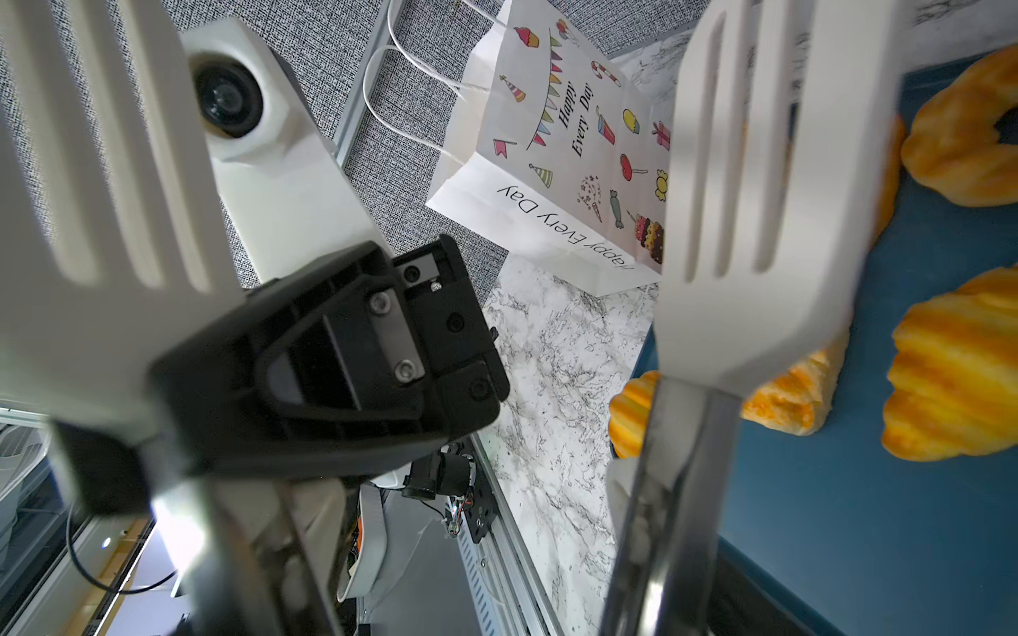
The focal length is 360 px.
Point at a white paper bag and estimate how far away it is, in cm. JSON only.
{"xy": [573, 143], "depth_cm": 35.7}
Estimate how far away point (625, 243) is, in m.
0.387
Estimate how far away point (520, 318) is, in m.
0.670
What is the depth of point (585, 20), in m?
0.688
